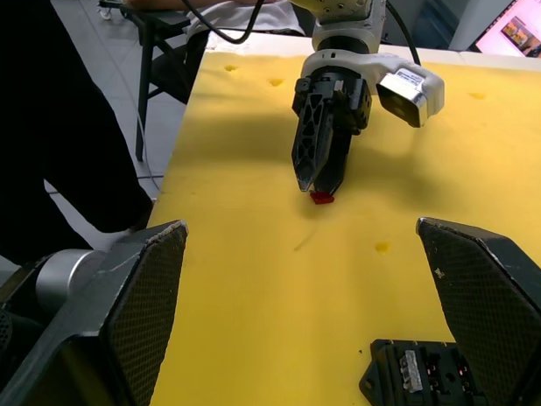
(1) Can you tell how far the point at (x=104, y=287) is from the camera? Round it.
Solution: ~6 centimeters
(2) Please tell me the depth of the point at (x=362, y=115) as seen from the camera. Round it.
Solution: ~28 centimeters
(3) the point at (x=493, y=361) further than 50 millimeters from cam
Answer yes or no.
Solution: Yes
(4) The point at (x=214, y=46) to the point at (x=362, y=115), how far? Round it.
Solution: ~30 centimeters
